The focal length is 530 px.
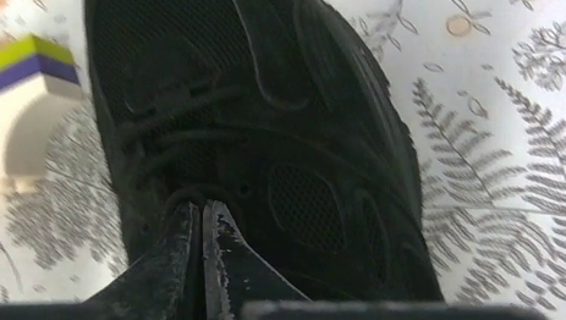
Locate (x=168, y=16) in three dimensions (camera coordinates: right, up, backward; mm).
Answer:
(-38, 48, -170)

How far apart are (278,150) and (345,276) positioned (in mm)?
42

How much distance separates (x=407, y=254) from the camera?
0.17m

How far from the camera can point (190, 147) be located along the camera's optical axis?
0.16 m

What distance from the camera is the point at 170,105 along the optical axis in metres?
0.16

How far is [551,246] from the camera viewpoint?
0.694 ft

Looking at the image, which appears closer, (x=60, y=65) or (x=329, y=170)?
(x=329, y=170)

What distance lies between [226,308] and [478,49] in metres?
0.18

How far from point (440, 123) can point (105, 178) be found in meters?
0.15

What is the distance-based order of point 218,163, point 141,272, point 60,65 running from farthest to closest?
point 60,65 → point 218,163 → point 141,272

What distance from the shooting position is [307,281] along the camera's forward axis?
0.521 feet

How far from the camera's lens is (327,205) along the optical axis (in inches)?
6.35

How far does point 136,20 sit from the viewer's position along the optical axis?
17.3cm

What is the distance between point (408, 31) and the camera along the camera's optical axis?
0.23m

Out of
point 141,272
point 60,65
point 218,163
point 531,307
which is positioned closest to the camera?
point 141,272

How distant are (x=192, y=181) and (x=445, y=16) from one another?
0.13 metres

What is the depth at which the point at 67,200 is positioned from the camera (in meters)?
0.25

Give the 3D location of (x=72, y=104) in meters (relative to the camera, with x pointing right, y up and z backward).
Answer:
(-0.103, 0.027, -0.248)

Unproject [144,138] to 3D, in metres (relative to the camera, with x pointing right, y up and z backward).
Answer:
(-0.044, 0.007, -0.163)

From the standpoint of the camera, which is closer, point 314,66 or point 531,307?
point 314,66

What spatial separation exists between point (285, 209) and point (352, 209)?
0.065ft

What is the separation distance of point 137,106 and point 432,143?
0.12 metres

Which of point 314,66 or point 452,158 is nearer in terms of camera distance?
point 314,66
